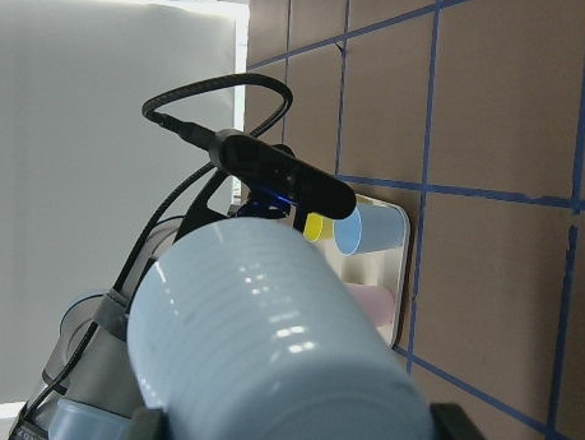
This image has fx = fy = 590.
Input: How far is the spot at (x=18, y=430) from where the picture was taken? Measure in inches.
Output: 20.6 inches
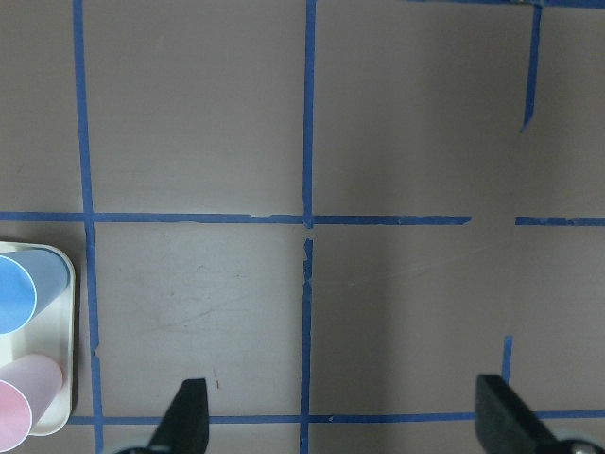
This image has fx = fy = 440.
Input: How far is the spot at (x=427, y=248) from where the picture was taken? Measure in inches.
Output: 19.7 inches
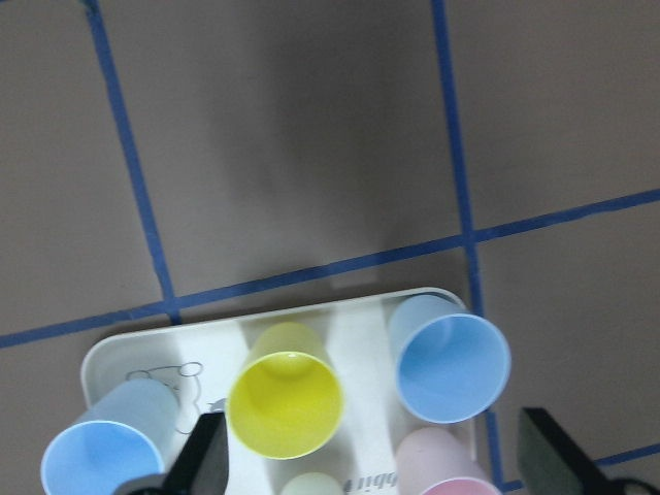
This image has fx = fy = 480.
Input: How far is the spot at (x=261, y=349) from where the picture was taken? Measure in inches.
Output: 12.9 inches
